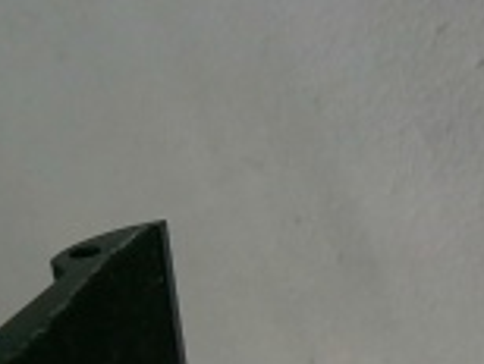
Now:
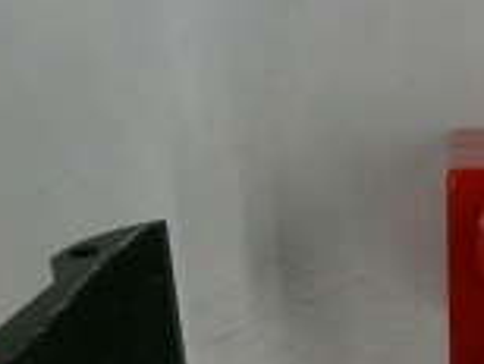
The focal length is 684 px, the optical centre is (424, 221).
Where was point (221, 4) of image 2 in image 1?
out of view
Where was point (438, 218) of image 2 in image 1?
out of view
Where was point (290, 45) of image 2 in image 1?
out of view
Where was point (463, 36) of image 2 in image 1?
out of view
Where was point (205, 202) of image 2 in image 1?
out of view
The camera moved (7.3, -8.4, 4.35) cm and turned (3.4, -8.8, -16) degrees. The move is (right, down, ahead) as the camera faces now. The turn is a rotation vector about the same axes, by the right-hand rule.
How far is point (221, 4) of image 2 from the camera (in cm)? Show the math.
In image 1: out of view, so can't triangulate
Estimated depth ≈ 10.7 cm
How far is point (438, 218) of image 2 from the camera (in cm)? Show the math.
In image 1: out of view, so can't triangulate
Estimated depth ≈ 11.3 cm
